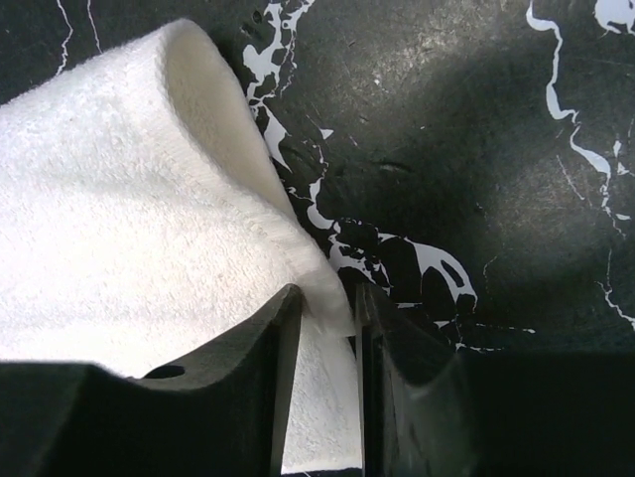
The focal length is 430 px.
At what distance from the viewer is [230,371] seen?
0.237 ft

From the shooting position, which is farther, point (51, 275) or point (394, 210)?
point (51, 275)

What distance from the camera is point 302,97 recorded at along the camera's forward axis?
13.7 cm

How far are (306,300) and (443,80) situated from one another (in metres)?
0.086

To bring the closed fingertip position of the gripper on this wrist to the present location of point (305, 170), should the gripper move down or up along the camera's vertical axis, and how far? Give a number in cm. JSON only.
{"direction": "up", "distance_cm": 4.1}

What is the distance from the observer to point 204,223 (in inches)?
6.14

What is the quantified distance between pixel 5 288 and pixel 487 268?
0.668 ft

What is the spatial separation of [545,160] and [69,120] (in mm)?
148

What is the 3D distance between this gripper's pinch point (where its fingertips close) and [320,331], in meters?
0.020

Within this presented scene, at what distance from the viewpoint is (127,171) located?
0.148 meters

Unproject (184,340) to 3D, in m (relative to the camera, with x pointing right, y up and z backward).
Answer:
(-0.055, -0.042, -0.181)

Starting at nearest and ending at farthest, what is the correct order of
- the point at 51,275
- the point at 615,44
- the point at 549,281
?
1. the point at 615,44
2. the point at 549,281
3. the point at 51,275

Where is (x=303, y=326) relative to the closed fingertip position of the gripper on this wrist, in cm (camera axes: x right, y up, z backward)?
(-0.9, -1.4, -1.2)

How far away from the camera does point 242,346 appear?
89 mm

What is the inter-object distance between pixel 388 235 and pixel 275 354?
60 mm

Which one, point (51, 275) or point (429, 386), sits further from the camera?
point (51, 275)

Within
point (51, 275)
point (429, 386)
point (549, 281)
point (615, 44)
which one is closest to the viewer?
point (429, 386)

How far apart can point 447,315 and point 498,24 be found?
90 mm

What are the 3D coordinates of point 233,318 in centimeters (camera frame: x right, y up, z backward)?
(-3.2, -3.1, -16.8)

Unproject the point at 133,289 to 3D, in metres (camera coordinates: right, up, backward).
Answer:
(-0.074, -0.021, -0.179)

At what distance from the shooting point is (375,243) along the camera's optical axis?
145 mm

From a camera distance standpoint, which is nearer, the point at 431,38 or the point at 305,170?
the point at 431,38

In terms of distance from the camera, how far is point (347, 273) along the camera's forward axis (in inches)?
5.98

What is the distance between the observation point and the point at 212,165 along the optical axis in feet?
0.444

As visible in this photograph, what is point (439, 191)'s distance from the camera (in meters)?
0.133

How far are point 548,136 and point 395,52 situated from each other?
5.0cm

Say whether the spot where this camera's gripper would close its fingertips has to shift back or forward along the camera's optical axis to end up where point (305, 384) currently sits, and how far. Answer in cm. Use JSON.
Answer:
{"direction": "forward", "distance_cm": 2.1}
